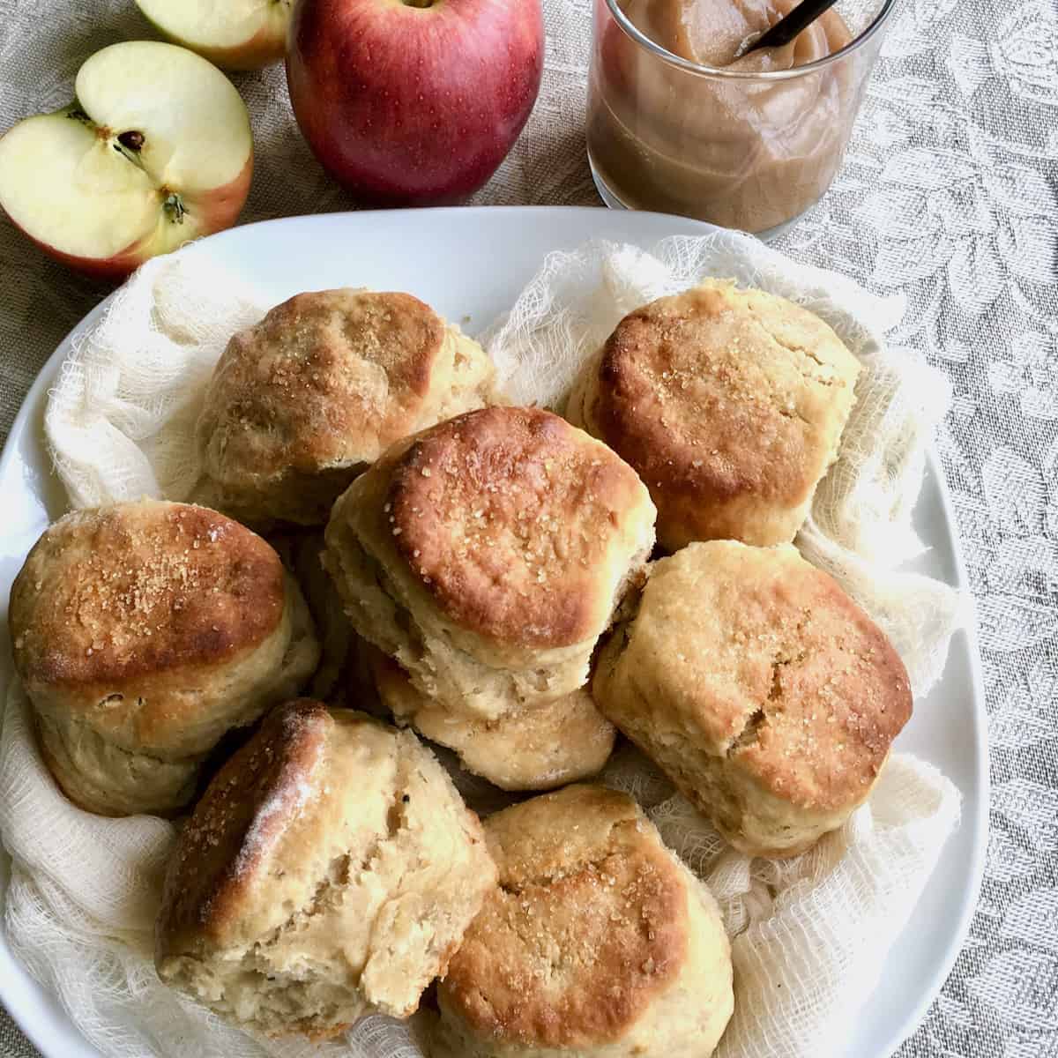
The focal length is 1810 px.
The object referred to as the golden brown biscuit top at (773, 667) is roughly 0.07 metres long.
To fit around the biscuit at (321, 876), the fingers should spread 0.06 metres.
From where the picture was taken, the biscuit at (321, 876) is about 0.39 metres away.
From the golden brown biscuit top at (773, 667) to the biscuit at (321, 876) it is 0.11 metres.
